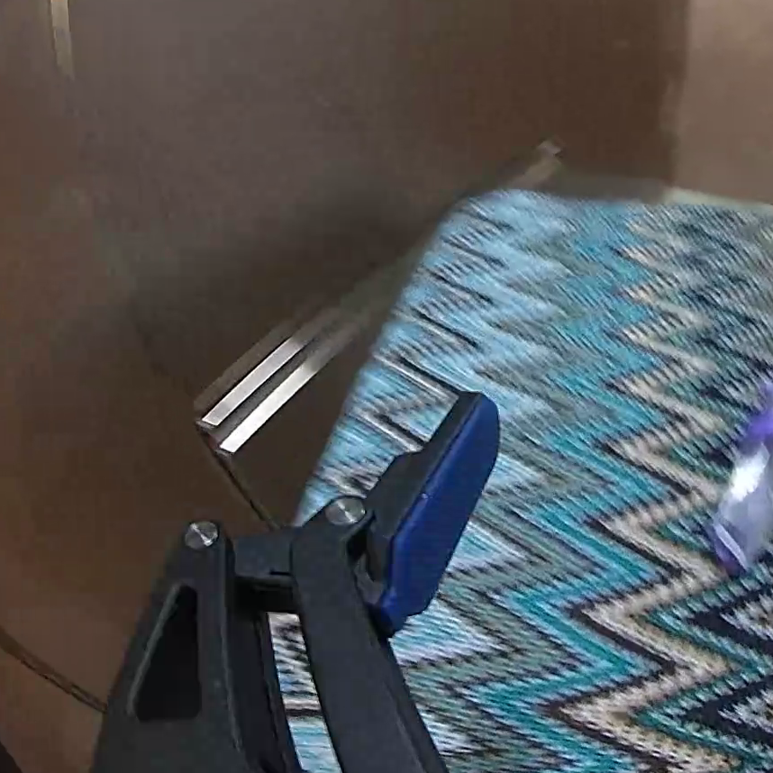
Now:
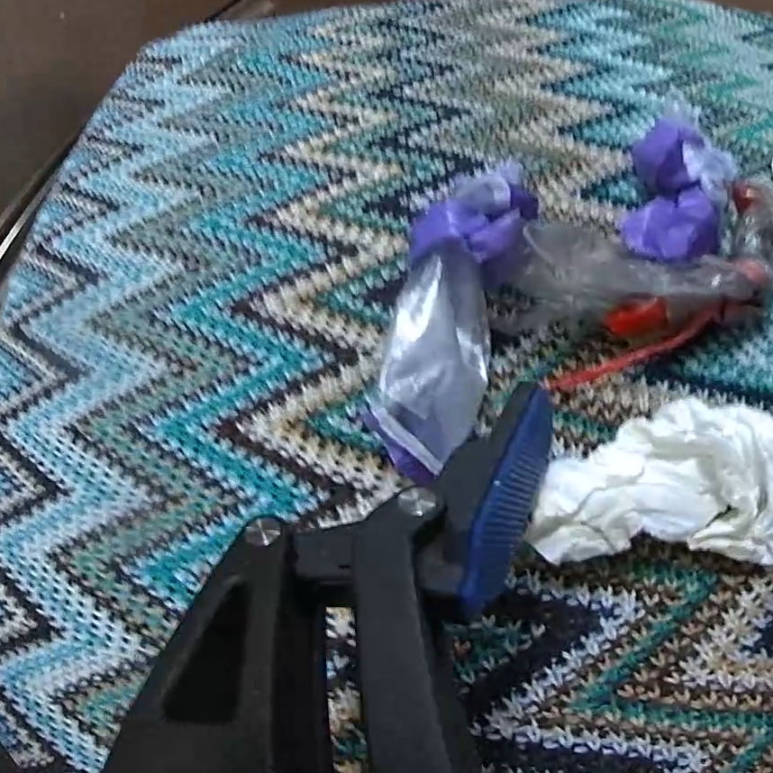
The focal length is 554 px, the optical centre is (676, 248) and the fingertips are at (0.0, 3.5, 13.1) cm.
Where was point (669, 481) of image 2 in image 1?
out of view
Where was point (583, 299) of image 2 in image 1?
out of view
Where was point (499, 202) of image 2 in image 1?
out of view
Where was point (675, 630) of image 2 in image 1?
out of view
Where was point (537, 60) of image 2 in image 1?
out of view
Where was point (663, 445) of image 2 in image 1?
out of view
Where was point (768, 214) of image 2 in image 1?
out of view
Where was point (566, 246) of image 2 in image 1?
out of view
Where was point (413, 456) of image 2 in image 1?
[735, 557]
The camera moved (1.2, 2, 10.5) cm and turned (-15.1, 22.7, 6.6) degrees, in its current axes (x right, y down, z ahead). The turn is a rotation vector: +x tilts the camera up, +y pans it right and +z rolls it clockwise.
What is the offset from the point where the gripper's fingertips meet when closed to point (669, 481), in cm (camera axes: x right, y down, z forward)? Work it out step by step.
Same point in image 1: out of view, so can't triangulate
Depth: about 12.3 cm
Right of the camera: about -0.1 cm
Down from the camera: about 5.5 cm
From the fingertips = (right, down, depth) - fingertips = (-0.1, 5.5, 12.3) - (0.0, 3.5, 13.1) = (-0.1, 2.0, -0.8) cm
Between the fingers? maybe
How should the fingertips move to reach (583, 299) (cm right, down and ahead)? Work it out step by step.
Same point in image 1: out of view, so can't triangulate
Depth: about 15.7 cm
Right of the camera = (x - centre x) * depth / focal length = (583 - 676) * 15.7 / 554 = -2.6 cm
Down from the camera = (y - centre y) * depth / focal length = (299 - 248) * 15.7 / 554 = 1.4 cm
From the fingertips = (right, down, depth) - fingertips = (-2.6, 1.4, 15.7) - (0.0, 3.5, 13.1) = (-2.6, -2.1, 2.6) cm
Between the fingers? no
